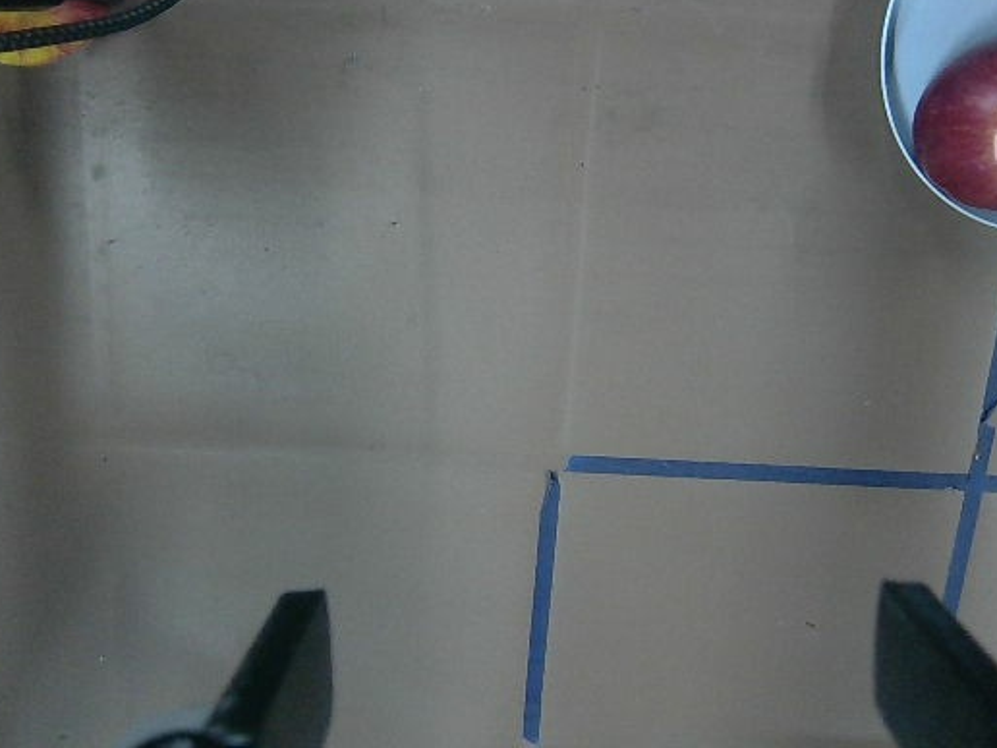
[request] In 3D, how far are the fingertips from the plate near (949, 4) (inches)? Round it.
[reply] 15 inches
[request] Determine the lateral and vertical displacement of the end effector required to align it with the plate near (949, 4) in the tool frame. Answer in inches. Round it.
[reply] 7 inches right, 6 inches up
